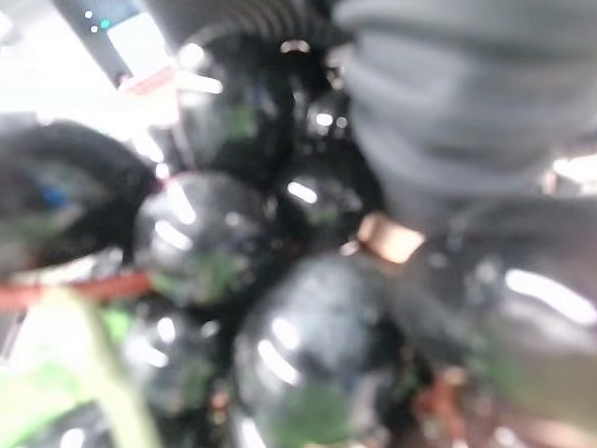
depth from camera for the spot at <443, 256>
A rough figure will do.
66 millimetres
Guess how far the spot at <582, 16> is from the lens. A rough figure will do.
56 millimetres
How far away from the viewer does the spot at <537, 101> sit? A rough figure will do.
69 millimetres
